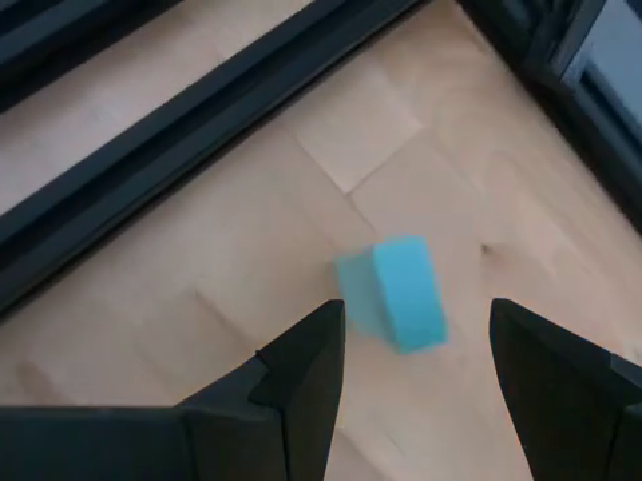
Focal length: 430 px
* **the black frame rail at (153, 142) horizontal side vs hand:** Left.
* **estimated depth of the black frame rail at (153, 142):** 133mm.
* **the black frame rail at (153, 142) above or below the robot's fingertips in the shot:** Above.
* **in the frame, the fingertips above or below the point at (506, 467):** Above.
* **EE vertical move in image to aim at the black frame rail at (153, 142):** Up.
